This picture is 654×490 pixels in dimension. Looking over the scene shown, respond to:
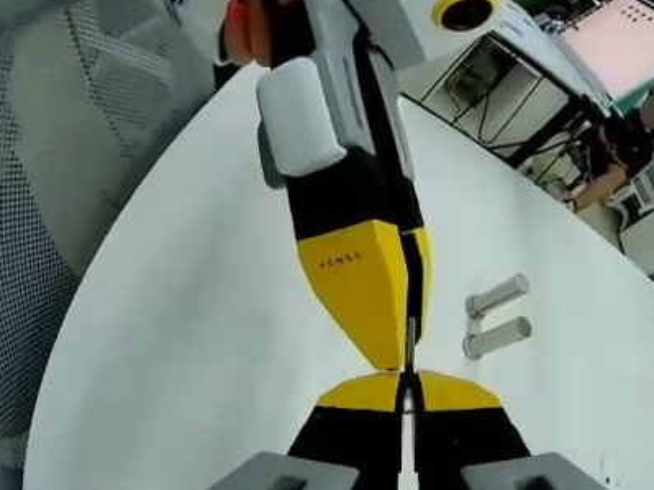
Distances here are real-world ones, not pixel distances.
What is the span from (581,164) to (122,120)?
7.697ft

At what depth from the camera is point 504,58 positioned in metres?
1.826

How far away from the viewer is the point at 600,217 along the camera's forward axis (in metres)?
2.529

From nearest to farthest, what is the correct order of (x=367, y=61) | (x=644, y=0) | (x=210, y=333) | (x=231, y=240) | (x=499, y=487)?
(x=499, y=487)
(x=367, y=61)
(x=210, y=333)
(x=231, y=240)
(x=644, y=0)

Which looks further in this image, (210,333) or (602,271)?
(602,271)

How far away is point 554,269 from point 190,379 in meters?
0.467

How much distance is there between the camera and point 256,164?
0.301 meters

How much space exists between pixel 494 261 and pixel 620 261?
471 mm

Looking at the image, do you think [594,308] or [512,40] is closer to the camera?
[512,40]

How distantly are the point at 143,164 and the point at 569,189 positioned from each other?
7.671 ft

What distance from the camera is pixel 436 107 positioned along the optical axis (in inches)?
81.94

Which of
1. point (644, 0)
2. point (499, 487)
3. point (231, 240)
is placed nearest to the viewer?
point (499, 487)

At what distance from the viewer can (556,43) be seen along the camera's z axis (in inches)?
20.77

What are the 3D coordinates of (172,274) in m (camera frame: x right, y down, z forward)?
(-0.109, 0.022, 0.227)

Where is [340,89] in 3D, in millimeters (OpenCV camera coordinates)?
(3, -45, 94)

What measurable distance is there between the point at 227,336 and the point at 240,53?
17.2cm

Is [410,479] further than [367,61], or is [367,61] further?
[410,479]

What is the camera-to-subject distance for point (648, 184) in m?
2.172

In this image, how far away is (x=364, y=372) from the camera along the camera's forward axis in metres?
0.248

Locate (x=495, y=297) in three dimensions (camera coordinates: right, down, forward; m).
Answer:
(0.153, 0.051, 0.290)

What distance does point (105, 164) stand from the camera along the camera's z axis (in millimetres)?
239

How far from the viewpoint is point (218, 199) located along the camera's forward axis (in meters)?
0.270

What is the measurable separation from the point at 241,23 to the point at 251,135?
0.611 feet
